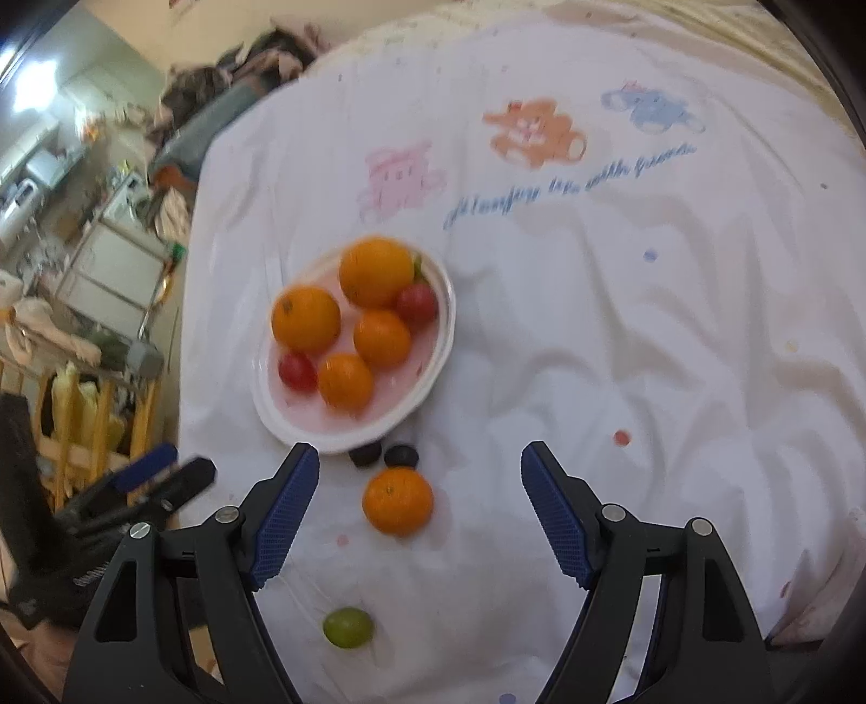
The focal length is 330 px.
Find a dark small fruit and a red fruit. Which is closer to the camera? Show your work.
Dark small fruit: at (398, 455), depth ~ 22.1 cm
Red fruit: at (296, 370), depth ~ 26.3 cm
Compare the depths: 22.1 < 26.3
Closer to the camera: dark small fruit
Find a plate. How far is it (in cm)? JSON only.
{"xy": [293, 416], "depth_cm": 26.4}
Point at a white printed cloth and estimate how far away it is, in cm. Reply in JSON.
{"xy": [644, 218], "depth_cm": 20.0}
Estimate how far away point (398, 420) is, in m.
0.21
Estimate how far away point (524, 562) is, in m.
0.15
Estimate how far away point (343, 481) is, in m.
0.23
